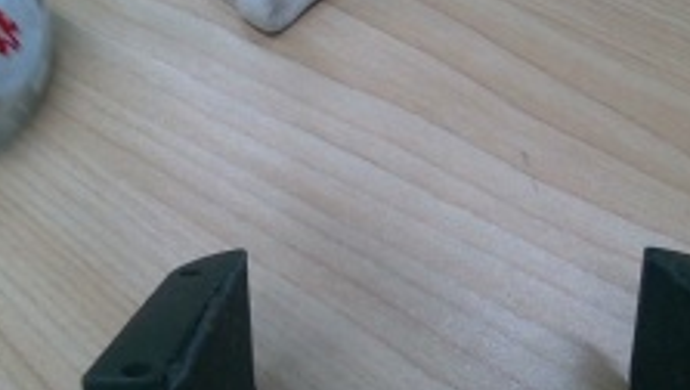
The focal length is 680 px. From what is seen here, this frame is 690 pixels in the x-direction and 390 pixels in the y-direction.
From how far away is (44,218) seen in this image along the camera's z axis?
12.6 centimetres

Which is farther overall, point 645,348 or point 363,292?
point 363,292

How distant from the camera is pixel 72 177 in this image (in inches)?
5.17

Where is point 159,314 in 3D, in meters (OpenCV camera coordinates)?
(-0.020, 0.013, 0.075)

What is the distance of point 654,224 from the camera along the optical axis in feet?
0.398

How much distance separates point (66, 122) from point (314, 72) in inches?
2.00

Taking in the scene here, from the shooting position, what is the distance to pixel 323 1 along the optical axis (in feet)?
0.520

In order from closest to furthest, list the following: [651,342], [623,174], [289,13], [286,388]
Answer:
[651,342], [286,388], [623,174], [289,13]

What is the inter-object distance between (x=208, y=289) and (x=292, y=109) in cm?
6.7

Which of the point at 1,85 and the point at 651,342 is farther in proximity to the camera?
the point at 1,85

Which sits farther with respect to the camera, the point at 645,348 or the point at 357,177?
the point at 357,177

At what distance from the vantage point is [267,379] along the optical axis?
107 millimetres

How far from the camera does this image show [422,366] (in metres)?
0.107

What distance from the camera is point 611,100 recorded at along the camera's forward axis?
0.456 feet

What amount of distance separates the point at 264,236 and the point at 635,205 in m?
0.069

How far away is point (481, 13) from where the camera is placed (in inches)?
6.12

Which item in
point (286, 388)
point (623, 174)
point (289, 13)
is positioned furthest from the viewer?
point (289, 13)

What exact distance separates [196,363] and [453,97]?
90 mm

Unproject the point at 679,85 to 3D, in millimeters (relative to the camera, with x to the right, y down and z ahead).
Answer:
(72, -23, 141)

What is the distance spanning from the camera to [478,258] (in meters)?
0.118

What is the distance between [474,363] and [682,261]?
3.7 centimetres

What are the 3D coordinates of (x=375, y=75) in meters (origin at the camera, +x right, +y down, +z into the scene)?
(0.007, -0.025, 0.145)

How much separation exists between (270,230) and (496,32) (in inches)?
2.75
